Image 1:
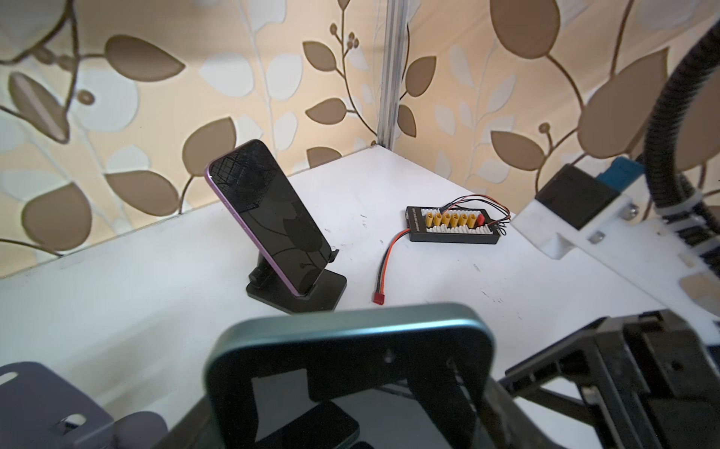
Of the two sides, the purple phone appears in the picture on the left.
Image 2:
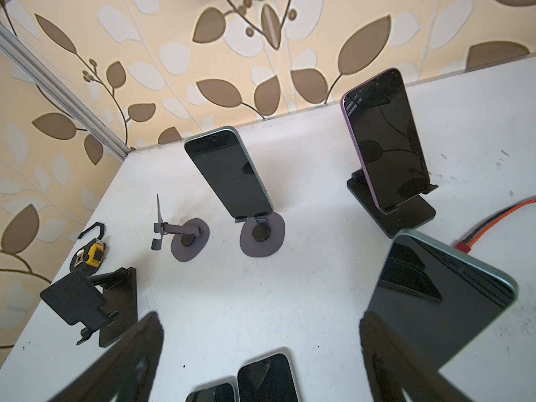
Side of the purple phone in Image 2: right.
